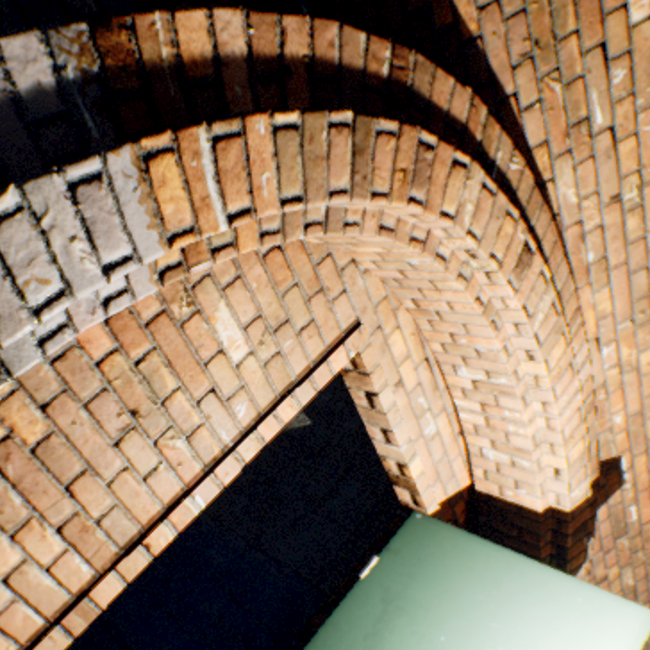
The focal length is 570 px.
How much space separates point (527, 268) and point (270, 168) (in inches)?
48.4

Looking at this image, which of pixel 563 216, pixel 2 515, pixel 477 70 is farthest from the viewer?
pixel 563 216

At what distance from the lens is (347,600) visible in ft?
8.50

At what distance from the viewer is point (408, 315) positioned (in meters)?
2.60

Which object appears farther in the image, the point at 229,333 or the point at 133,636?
the point at 133,636

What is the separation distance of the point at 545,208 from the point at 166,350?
5.09ft

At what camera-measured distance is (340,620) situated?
8.26 ft

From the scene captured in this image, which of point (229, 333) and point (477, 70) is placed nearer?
point (229, 333)

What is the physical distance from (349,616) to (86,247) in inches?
84.6

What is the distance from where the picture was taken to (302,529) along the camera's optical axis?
3.50m

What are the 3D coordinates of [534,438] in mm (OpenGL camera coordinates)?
(936, -529, -2682)

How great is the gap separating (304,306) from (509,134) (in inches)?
40.0

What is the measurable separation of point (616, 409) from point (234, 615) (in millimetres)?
2391

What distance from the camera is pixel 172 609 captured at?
330 centimetres

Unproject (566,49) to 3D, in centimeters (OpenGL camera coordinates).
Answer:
(86, 98, -234)

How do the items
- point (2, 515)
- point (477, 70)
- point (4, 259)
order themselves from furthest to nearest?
point (477, 70), point (2, 515), point (4, 259)

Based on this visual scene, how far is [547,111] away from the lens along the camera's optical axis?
2.40m

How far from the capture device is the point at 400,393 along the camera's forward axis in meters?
2.63

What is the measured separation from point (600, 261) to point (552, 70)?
34.5 inches

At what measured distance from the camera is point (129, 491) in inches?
67.9

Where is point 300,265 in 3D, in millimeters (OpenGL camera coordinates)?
(-99, 209, -2133)

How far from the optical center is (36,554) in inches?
60.2

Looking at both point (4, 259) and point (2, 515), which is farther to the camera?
point (2, 515)
